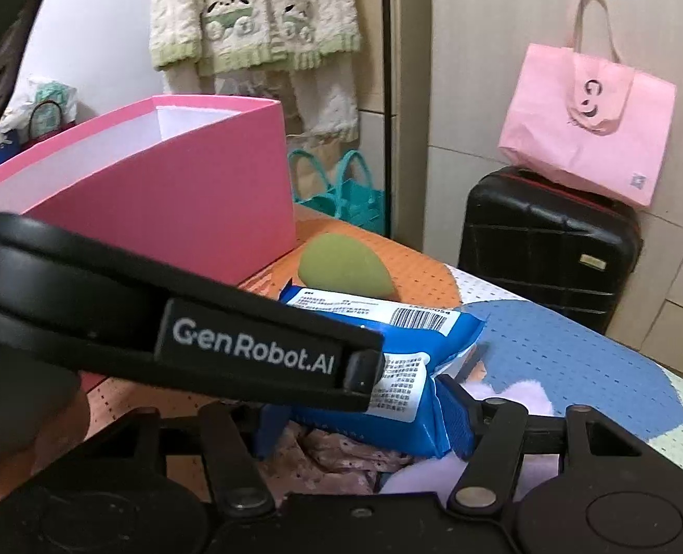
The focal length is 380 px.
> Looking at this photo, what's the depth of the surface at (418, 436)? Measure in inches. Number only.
5.2
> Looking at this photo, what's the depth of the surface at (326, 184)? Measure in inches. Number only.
44.3
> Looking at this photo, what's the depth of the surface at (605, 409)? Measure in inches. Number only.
6.3
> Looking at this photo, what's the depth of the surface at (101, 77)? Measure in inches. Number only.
43.0
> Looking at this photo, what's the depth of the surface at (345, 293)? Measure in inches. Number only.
8.2
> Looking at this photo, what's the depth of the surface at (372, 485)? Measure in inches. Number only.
5.4
